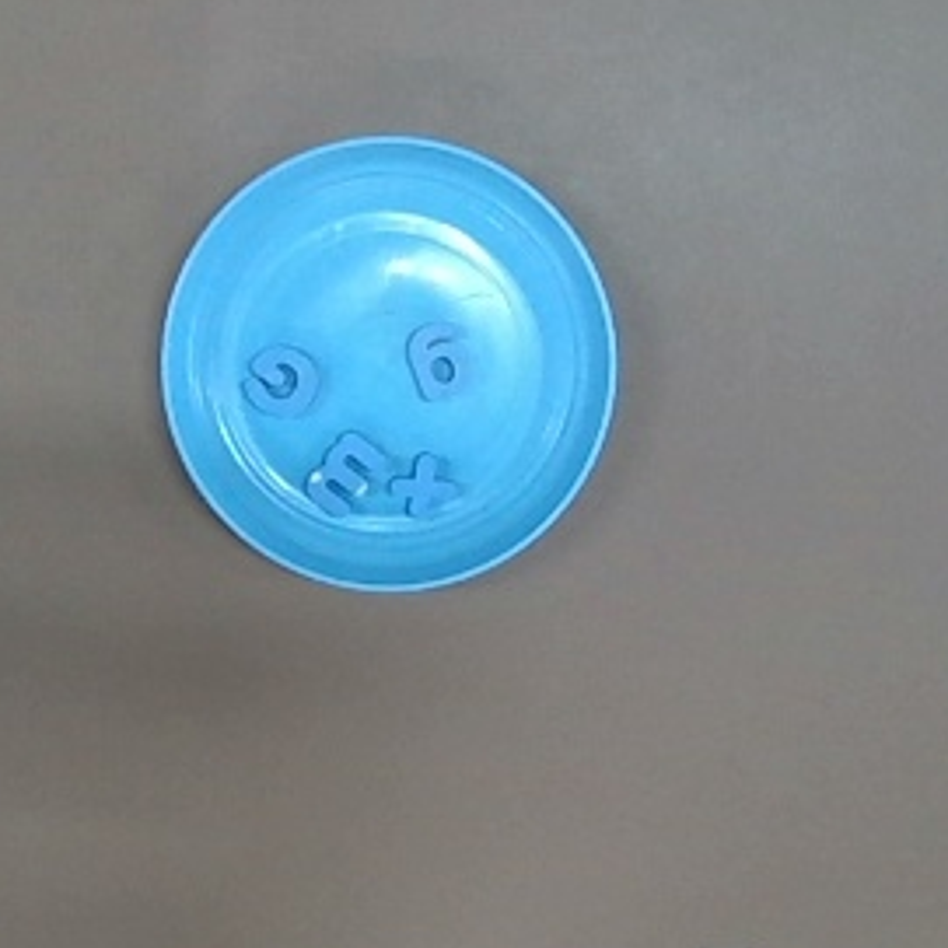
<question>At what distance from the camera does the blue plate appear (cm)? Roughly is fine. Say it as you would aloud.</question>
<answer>sixty-one centimetres</answer>
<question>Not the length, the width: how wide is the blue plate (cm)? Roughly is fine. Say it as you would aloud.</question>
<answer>twenty centimetres</answer>
